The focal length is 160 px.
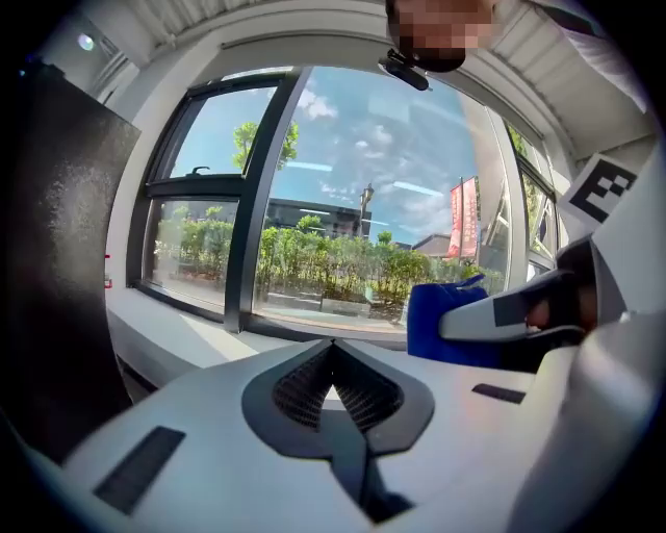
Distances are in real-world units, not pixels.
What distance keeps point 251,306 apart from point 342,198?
0.699 metres

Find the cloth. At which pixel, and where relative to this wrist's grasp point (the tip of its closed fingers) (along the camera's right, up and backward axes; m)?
(424,321), offset (0.078, 0.000, -0.019)

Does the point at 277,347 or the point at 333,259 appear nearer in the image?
the point at 277,347

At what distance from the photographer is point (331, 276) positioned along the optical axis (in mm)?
752

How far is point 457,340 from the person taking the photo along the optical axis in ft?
0.331

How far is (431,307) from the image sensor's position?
128 mm

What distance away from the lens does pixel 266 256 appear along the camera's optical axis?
73.5 centimetres

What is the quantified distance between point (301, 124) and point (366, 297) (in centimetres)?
102.2

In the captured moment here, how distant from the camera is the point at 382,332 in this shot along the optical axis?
29.61 inches

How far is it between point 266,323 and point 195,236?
2.044ft

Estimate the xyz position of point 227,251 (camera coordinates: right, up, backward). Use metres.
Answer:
(-0.520, 0.063, -0.704)

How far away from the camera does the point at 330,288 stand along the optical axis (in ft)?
2.473

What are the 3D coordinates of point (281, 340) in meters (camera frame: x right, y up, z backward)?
(-0.219, -0.339, -0.634)

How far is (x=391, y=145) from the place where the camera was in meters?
0.737

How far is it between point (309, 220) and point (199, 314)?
0.732m

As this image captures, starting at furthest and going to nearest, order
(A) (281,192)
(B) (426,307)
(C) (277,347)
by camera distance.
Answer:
(A) (281,192)
(C) (277,347)
(B) (426,307)

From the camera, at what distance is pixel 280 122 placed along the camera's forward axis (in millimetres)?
603

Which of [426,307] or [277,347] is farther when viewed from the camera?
[277,347]
